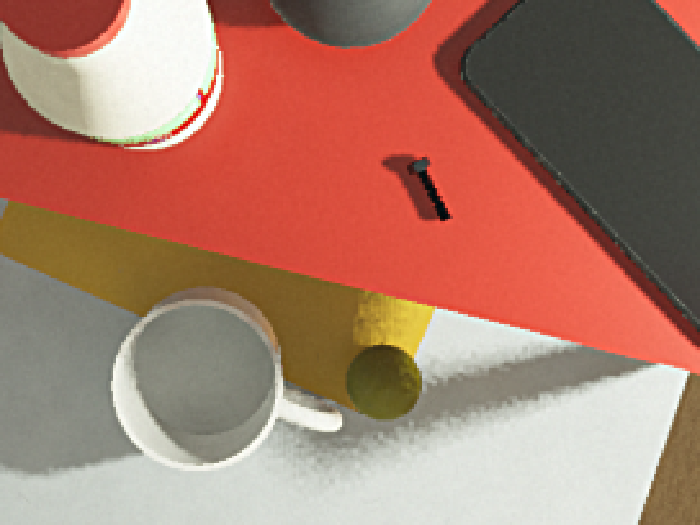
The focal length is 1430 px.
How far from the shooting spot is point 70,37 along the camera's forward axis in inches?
12.17

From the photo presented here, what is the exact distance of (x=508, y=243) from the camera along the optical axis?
550 mm

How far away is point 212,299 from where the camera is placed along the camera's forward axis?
2.441ft

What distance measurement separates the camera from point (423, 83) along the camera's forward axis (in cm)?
54.5

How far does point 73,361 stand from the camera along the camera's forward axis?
0.835 m

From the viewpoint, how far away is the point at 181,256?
83.3 centimetres

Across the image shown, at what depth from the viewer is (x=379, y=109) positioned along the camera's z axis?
0.545m
